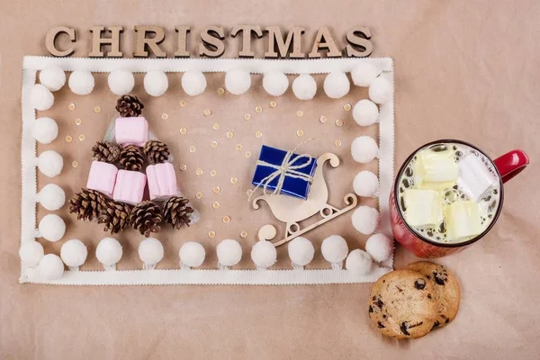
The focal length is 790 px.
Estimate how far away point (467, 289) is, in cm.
72.3
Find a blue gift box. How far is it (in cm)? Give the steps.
Location: (289, 176)
Endpoints: (257, 163), (310, 181)
Size in the image = √((310 - 257)² + (181 - 163)²) = 56 px
Physical size ≈ 5.1 cm
Depth = focal length · physical size / size in the image = 790 · 5.1 / 56 = 71.9 cm
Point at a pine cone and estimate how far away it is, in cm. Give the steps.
Location: (146, 218)
Endpoints: (144, 201), (148, 235)
Size in the image = √((148 - 144)² + (235 - 201)²) = 34 px
Physical size ≈ 3.1 cm
Depth = focal length · physical size / size in the image = 790 · 3.1 / 34 = 72.0 cm
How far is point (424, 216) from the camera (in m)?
0.628
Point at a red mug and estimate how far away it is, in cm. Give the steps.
Location: (438, 247)
Endpoints: (399, 242), (523, 152)
Size in the image = √((523 - 399)² + (242 - 152)²) = 153 px
Physical size ≈ 12.5 cm
Depth = focal length · physical size / size in the image = 790 · 12.5 / 153 = 64.5 cm
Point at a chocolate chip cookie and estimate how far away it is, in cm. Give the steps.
Location: (403, 304)
Endpoints: (373, 285), (433, 323)
Size in the image = √((433 - 373)² + (323 - 285)²) = 71 px
Physical size ≈ 6.0 cm
Depth = focal length · physical size / size in the image = 790 · 6.0 / 71 = 66.8 cm
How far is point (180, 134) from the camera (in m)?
0.737
